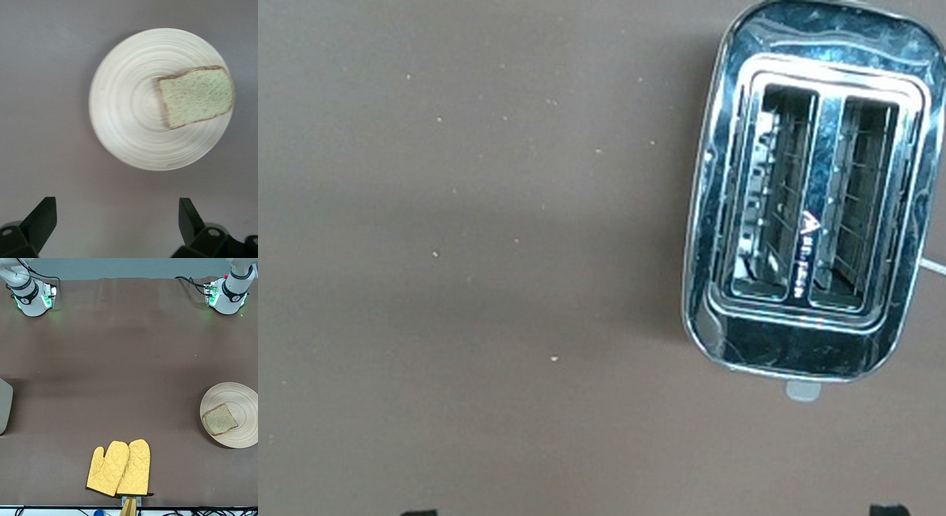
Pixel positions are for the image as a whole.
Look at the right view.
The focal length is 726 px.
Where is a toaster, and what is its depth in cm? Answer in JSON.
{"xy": [817, 208], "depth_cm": 46.0}
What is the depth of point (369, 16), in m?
0.608
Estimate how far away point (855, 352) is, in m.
0.479
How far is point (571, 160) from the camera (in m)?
0.631
